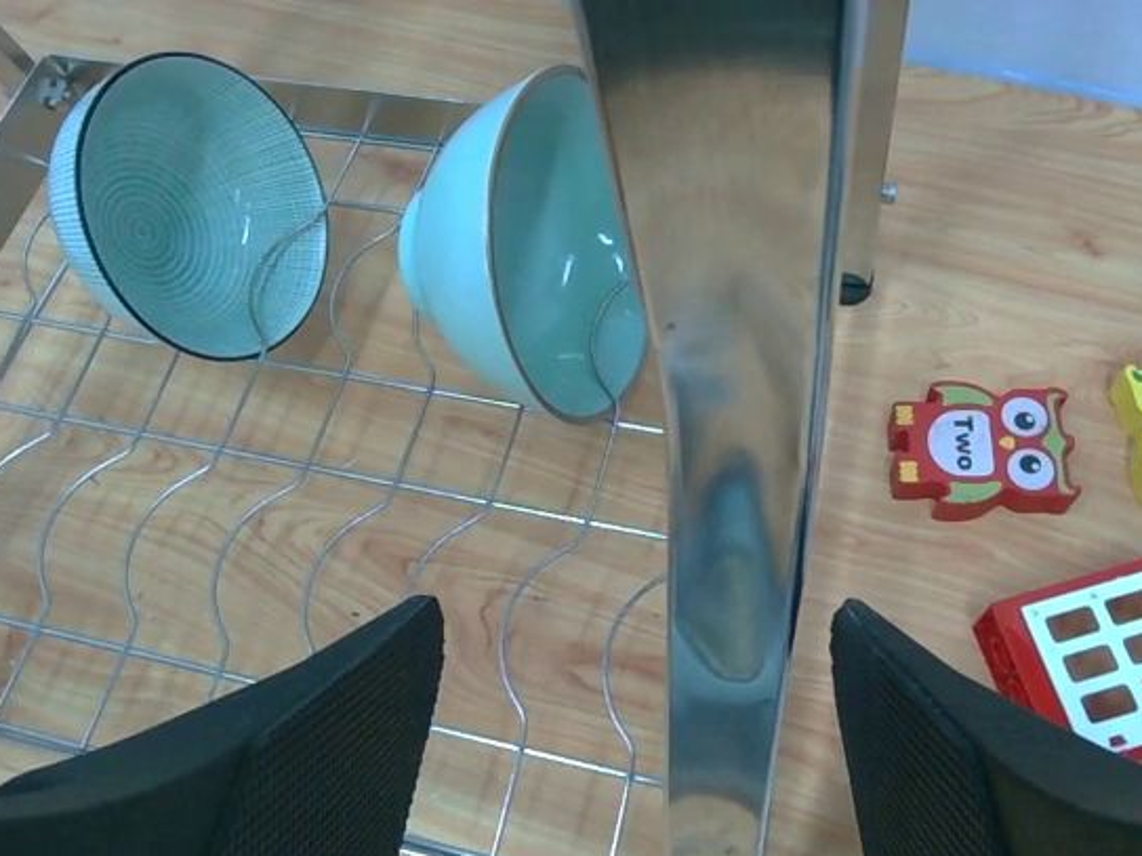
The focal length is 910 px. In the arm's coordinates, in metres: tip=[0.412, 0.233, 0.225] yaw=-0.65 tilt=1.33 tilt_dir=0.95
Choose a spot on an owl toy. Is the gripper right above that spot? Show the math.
Owl toy: pixel (979, 442)
Spot straight below the gripper: (709, 799)
Error right in the picture ≈ 0.110 m
Error up in the picture ≈ 0.131 m
Picture right, in the arm's axes = (cos(yaw), sin(yaw)) = (cos(-0.65), sin(-0.65)) = (0.796, -0.605)
Picture up, in the arm's axes = (-sin(yaw), cos(yaw)) = (0.605, 0.796)
Move = error right × picture right + error up × picture up = 0.110 × (0.796, -0.605) + 0.131 × (0.605, 0.796) = (0.167, 0.038) m
Goal = tip + move = (0.412, 0.233) + (0.167, 0.038) = (0.579, 0.271) m
Distance to move = √(0.167² + 0.038²) = 0.171 m
Lined up (within 0.02 m)? 0.171 ≥ 0.02, so no
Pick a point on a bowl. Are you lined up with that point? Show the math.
Bowl: pixel (186, 198)
Spot straight below the gripper: (709, 799)
Error right in the picture ≈ -0.198 m
Error up in the picture ≈ 0.214 m
Picture right, in the arm's axes = (cos(yaw), sin(yaw)) = (cos(-0.65), sin(-0.65)) = (0.796, -0.605)
Picture up, in the arm's axes = (-sin(yaw), cos(yaw)) = (0.605, 0.796)
Move = error right × picture right + error up × picture up = -0.198 × (0.796, -0.605) + 0.214 × (0.605, 0.796) = (-0.028, 0.290) m
Goal = tip + move = (0.412, 0.233) + (-0.028, 0.290) = (0.384, 0.523) m
Distance to move = √((-0.028)² + 0.290²) = 0.291 m
Lined up (within 0.02 m)? 0.291 ≥ 0.02, so no
